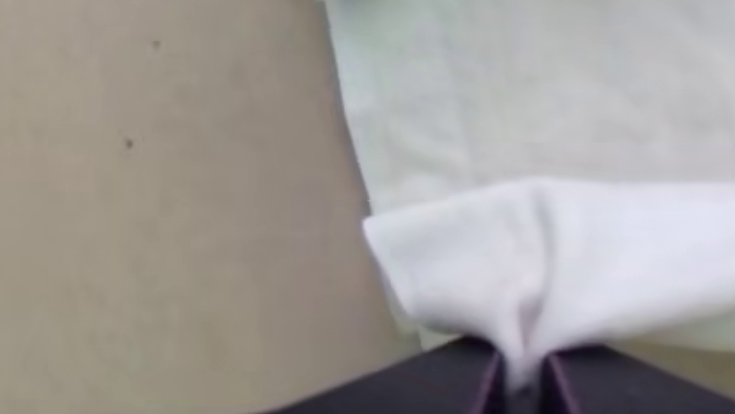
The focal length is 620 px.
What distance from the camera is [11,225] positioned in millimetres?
198

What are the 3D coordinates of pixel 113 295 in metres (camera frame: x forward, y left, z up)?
(0.196, 0.088, -0.030)

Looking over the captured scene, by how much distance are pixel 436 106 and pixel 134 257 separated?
109mm

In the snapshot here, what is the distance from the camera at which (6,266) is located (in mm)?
202

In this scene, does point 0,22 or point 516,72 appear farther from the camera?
point 0,22

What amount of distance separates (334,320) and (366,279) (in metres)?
0.017

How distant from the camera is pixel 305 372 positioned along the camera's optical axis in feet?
0.627

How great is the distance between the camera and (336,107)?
175 millimetres

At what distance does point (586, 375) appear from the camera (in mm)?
76

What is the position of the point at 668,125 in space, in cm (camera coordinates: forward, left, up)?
(16.0, -8.6, 2.3)

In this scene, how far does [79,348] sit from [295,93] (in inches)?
4.79

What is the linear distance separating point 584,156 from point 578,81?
0.021m

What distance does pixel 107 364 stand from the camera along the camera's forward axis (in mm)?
202

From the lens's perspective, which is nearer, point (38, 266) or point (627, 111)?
point (627, 111)

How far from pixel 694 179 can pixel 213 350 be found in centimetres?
16.0

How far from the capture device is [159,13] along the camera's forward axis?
178 millimetres

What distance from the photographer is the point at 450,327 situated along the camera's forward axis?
3.95 inches

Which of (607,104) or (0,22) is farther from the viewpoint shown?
(0,22)

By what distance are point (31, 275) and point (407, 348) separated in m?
0.138

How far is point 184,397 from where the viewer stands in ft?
0.653

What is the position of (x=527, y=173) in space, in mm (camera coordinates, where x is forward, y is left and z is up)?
(166, -44, 9)
